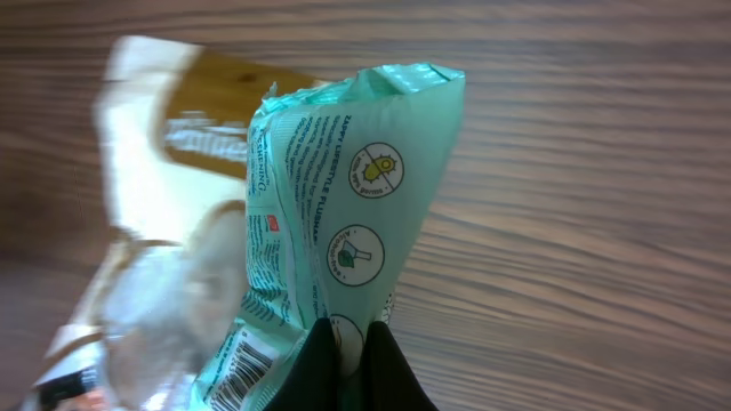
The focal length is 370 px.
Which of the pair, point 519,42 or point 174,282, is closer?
point 519,42

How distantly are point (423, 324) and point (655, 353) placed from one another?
4.78 inches

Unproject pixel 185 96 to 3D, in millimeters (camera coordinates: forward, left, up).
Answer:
(203, 98, 59)

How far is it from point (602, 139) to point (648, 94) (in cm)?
3.1

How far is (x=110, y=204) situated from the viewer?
0.21 m

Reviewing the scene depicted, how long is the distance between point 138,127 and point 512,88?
20.4 centimetres

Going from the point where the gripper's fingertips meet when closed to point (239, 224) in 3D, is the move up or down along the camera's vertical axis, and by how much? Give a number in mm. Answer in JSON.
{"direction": "up", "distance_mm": 23}

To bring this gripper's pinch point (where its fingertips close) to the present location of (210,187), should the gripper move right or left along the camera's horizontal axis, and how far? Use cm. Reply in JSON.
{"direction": "left", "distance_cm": 8.4}

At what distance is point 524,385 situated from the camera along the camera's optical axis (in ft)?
0.66

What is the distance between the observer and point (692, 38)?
18.1cm

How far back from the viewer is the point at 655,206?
18.7cm

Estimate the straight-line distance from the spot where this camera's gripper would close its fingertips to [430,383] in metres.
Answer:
0.13

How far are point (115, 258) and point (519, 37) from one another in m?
0.25

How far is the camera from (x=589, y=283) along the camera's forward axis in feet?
0.63

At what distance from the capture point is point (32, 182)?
0.21m

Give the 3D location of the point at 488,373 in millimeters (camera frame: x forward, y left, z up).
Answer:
(201, -68, -93)

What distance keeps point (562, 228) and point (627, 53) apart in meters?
0.09

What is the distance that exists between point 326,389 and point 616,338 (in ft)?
0.63

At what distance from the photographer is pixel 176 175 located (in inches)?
8.16

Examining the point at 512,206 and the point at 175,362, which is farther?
the point at 175,362

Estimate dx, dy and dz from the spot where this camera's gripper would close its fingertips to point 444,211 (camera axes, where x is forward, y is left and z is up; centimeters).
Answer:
(10.2, -4.4, 3.1)

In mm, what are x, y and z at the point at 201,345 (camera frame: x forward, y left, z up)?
(210, 92, -81)

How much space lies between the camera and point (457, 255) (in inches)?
7.78

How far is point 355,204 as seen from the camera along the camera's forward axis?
3.32 inches
